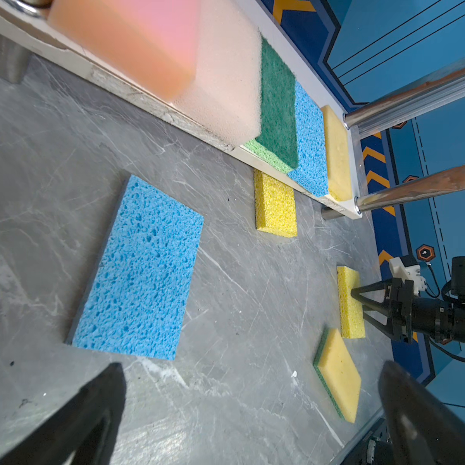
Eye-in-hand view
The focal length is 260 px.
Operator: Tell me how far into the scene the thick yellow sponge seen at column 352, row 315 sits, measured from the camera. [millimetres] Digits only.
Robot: 485
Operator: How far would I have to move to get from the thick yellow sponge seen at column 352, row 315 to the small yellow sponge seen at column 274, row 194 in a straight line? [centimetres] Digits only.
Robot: 28.0
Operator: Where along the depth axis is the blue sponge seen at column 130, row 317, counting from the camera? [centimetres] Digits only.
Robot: 18.9
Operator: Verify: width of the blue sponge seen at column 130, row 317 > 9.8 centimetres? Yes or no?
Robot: no
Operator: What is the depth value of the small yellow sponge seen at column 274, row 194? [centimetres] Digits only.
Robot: 35.7
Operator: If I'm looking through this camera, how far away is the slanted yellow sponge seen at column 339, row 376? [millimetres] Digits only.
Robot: 391
